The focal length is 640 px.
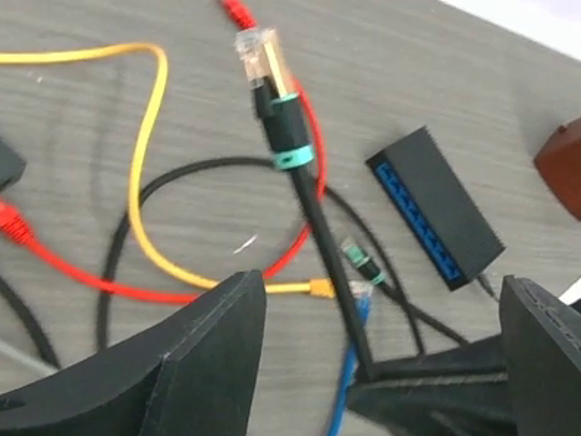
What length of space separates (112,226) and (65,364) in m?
0.092

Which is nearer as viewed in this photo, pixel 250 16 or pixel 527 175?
pixel 250 16

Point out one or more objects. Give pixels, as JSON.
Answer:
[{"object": "red cable", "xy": [320, 159]}, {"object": "loose yellow cable", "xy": [135, 171]}]

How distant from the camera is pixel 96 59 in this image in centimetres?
47.8

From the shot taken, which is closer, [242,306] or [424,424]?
[242,306]

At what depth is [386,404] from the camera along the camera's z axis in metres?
0.247

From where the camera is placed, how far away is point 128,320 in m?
0.419

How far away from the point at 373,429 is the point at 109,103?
303 mm

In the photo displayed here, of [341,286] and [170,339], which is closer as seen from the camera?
[170,339]

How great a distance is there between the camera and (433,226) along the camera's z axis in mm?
541

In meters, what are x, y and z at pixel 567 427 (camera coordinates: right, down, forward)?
(0.040, 0.030, 0.086)

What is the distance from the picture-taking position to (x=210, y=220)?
0.473 metres

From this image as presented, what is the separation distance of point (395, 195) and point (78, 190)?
25.7cm

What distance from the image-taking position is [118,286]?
1.339 feet

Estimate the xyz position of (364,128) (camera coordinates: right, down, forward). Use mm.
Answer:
(70, -83, 582)

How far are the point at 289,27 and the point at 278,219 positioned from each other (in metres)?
0.194

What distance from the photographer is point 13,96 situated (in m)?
0.440

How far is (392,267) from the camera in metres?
0.528
